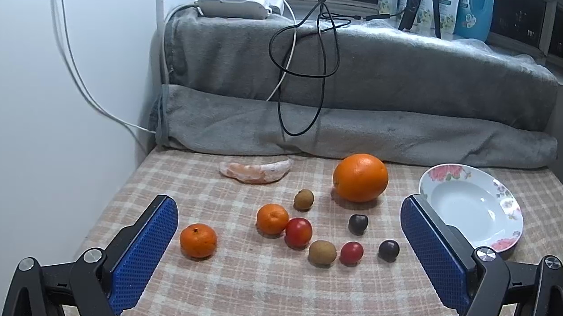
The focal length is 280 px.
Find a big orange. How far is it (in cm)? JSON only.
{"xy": [360, 177], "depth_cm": 33.0}
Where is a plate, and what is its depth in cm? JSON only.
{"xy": [472, 201], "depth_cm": 34.1}
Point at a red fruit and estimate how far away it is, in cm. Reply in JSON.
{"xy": [298, 231], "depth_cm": 28.5}
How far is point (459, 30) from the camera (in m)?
0.70
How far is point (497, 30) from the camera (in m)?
1.06
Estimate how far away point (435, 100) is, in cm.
44.0
